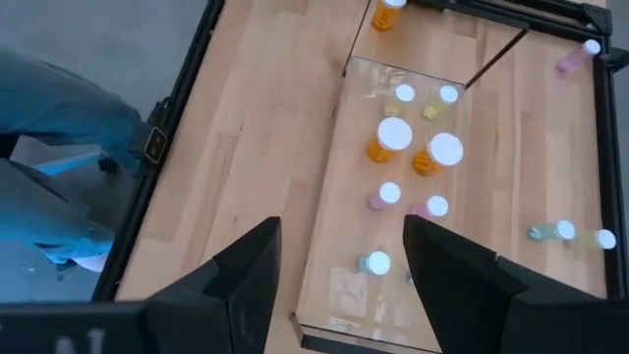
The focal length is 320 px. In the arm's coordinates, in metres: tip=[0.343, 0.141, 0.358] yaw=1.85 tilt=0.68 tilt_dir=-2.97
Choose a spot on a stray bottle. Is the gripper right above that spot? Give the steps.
Stray bottle: at (442, 153)
Where the gripper would land: (299, 268)
Offset right in the image ≈ 0.177 m
Offset up in the image ≈ 0.138 m
Image right, in the arm's axes = (cos(yaw), sin(yaw)) = (cos(1.85), sin(1.85)) = (-0.276, 0.961)
Image up, in the arm's axes = (-sin(yaw), cos(yaw)) = (-0.961, -0.276)
Move = offset right * image right + offset up * image up = 0.177 * (-0.276, 0.961) + 0.138 * (-0.961, -0.276) = (-0.181, 0.132) m
Target = tip + move = (0.343, 0.141) + (-0.181, 0.132) = (0.162, 0.273) m
Length of the move = sqrt((-0.181)^2 + 0.132^2) = 0.224 m
Lined up (within 0.02 m)? 0.224 >= 0.02, so no
